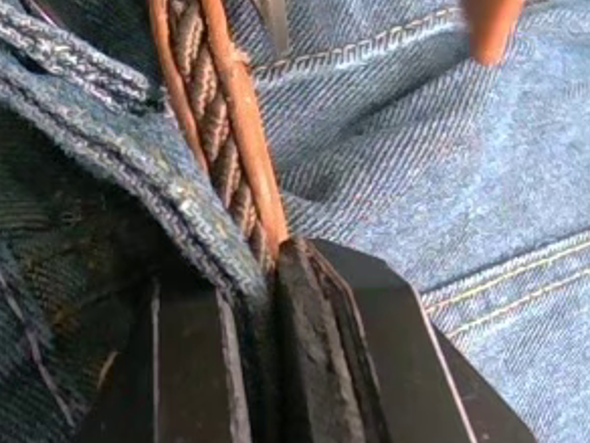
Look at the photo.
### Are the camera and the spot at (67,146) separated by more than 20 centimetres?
nope

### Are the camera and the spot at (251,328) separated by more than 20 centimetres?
nope

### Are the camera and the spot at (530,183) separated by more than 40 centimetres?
nope

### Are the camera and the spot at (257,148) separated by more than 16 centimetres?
nope

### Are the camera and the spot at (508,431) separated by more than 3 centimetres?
yep

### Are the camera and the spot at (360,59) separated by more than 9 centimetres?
yep

